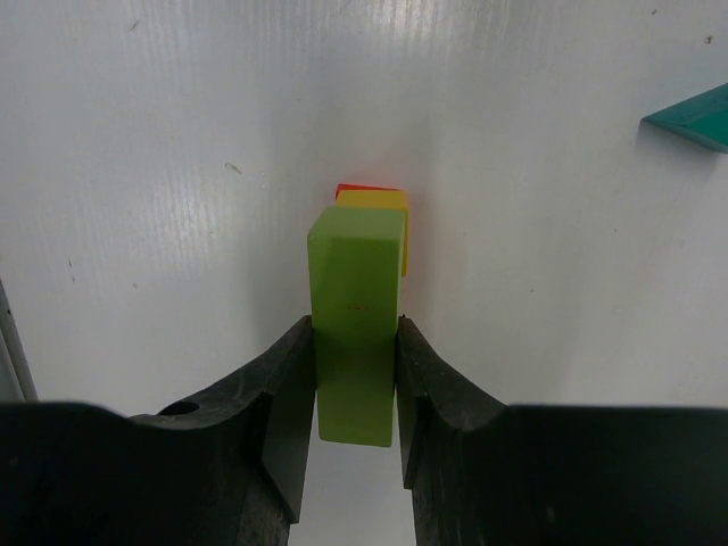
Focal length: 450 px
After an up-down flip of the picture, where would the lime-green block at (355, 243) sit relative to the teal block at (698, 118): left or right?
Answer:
left
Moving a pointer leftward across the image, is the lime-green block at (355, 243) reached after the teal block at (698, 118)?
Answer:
yes
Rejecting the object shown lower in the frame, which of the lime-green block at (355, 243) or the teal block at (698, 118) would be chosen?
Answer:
the teal block
